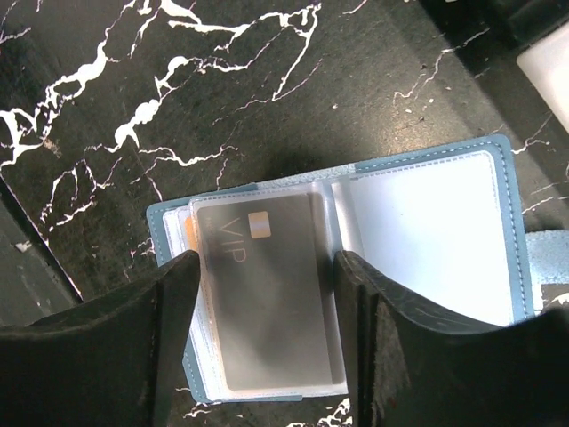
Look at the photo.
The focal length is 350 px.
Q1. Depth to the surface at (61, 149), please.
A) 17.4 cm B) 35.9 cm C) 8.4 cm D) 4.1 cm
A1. A)

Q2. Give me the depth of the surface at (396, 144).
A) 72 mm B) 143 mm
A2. B)

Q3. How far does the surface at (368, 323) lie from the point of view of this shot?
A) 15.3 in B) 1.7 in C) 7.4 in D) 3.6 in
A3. D)

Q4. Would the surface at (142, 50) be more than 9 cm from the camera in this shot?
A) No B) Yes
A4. B)

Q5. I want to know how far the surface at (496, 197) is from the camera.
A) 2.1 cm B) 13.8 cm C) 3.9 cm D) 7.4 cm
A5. B)

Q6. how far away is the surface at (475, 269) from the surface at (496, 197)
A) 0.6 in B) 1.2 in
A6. B)

